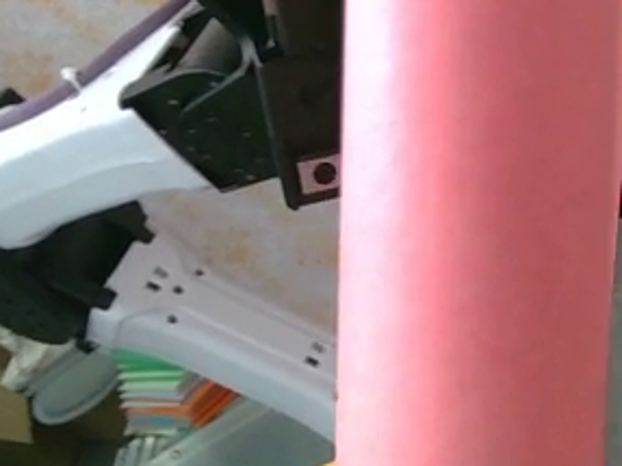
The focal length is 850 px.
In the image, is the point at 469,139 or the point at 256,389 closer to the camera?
the point at 469,139

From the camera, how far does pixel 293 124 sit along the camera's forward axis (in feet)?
0.69

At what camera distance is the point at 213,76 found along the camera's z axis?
1.022ft

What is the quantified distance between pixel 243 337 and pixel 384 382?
474 mm

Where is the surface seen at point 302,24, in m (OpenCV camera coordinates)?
(-0.002, -0.048, 0.196)

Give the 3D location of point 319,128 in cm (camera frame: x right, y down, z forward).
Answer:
(0.2, -2.6, 21.2)

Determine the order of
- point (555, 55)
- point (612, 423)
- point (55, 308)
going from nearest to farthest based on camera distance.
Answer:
1. point (555, 55)
2. point (55, 308)
3. point (612, 423)

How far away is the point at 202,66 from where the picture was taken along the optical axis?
0.31 meters

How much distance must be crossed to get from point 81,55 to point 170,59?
0.45 metres

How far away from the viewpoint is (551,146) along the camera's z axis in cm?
4.5

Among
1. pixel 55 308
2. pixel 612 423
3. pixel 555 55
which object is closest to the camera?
pixel 555 55

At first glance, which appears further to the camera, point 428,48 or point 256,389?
point 256,389

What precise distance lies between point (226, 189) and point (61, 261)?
7.08 inches

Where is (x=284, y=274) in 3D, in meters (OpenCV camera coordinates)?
(-0.024, 0.042, 0.901)

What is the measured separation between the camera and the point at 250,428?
865 millimetres

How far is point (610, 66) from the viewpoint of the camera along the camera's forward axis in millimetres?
46

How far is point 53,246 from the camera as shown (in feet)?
1.65

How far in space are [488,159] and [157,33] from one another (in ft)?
1.18

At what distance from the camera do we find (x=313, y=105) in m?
0.21

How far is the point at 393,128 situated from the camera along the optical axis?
0.05 meters

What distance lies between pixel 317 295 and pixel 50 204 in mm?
506
